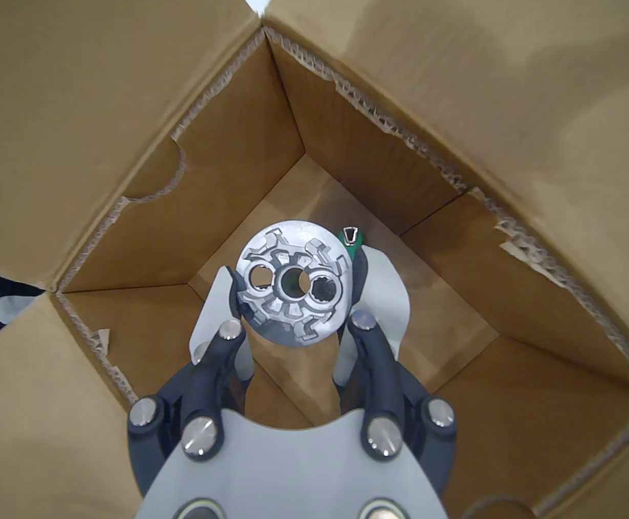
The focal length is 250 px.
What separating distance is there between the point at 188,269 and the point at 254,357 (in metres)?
0.129

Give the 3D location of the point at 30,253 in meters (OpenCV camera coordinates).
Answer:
(-0.181, -0.003, 0.140)

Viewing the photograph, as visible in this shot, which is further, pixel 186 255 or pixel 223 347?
pixel 186 255

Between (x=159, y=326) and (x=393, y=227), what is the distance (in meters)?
0.247

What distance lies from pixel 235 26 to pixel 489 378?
0.331 meters

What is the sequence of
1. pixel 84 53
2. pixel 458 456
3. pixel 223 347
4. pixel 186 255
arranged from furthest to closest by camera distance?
pixel 186 255, pixel 458 456, pixel 84 53, pixel 223 347

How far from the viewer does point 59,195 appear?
0.435 ft

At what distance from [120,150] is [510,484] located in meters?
0.310

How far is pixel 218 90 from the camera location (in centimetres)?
14.6

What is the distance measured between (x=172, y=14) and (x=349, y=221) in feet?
0.736

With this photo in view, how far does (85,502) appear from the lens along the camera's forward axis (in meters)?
0.130

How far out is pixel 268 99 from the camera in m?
0.178

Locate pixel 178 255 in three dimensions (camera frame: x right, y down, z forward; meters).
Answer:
(-0.140, -0.003, 0.246)

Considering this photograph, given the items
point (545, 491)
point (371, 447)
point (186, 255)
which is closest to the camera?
point (371, 447)

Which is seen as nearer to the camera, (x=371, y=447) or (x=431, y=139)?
(x=371, y=447)

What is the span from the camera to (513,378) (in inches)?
8.06

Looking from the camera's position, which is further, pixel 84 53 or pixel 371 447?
pixel 84 53

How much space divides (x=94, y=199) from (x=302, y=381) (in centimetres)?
26.2

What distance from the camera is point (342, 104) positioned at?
5.75 inches

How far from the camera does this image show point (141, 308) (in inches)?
8.58

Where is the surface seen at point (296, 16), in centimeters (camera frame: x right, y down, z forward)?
(-1.0, -14.2, 13.1)

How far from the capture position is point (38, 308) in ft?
0.506

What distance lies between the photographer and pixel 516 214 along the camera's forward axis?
4.62 inches
